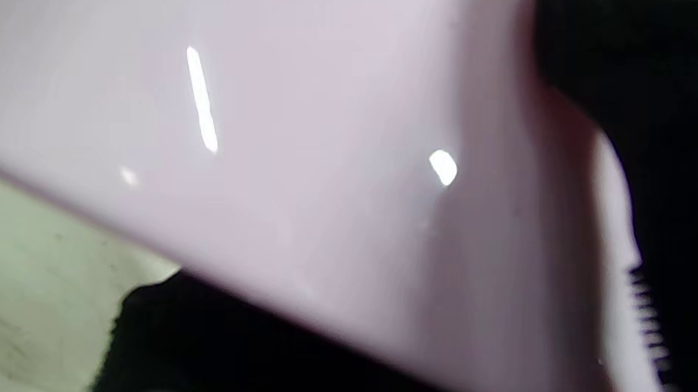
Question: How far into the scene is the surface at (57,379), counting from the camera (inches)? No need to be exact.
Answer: 7 inches

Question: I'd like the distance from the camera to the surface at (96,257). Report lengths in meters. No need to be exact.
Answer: 0.21 meters

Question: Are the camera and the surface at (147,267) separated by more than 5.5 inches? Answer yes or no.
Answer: Yes

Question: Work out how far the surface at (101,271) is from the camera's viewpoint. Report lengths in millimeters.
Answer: 210 millimeters

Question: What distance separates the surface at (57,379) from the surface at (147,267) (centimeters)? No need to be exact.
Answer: 7 centimeters

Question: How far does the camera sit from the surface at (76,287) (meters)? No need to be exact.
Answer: 0.19 meters

